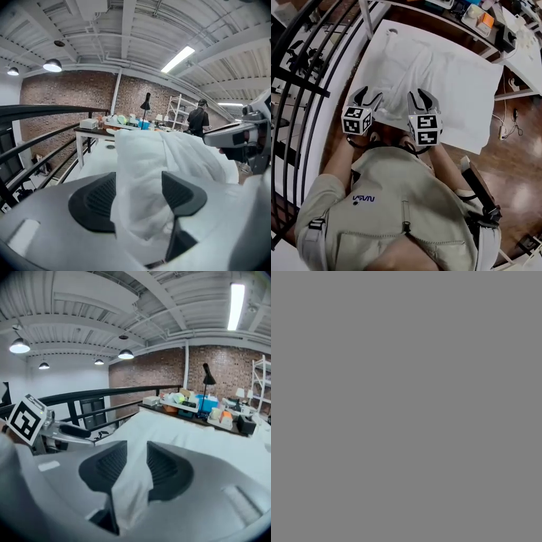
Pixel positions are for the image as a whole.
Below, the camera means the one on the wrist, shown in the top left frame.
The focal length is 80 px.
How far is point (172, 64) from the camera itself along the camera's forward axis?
1411mm

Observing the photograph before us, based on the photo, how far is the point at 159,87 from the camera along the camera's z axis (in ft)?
9.213

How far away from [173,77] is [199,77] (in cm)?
113.2

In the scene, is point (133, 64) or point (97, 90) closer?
point (133, 64)

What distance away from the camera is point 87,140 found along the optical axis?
1.329m

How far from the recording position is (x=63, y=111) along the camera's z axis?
0.570 metres

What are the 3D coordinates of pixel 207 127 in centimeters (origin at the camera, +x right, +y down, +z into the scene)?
(136.1, -15.0, 121.5)

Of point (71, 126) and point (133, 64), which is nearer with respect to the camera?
point (71, 126)

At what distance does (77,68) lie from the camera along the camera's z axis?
2106 millimetres

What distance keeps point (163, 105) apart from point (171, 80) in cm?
103.5

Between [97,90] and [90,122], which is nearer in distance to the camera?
[90,122]

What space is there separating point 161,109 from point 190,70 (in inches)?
68.25

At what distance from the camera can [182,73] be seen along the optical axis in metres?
1.973

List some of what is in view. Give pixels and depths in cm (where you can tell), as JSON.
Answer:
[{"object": "pillowcase", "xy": [142, 185]}, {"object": "person", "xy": [198, 118], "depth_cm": 130.7}]

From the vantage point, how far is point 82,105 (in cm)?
256.8

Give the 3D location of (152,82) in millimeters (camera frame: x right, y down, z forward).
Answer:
(639, -2034, 2722)

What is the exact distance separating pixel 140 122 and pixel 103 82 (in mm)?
2513

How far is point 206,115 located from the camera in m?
1.218
